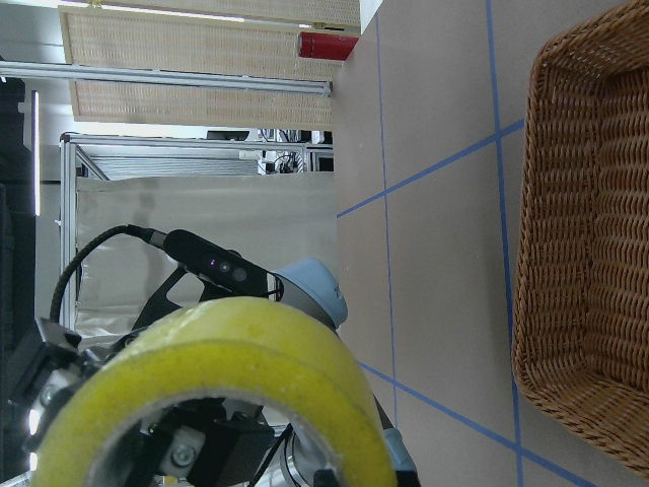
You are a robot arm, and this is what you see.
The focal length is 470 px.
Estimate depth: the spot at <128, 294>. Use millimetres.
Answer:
Its depth is about 1731 mm.
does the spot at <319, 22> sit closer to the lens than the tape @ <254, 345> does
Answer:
No
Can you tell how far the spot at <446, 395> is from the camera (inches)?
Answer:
I'd estimate 30.0 in.
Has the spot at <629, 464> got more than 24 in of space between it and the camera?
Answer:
No
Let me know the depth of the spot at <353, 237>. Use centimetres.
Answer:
122.9 cm or so.
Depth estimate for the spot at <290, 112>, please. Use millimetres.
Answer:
Around 1888 mm.
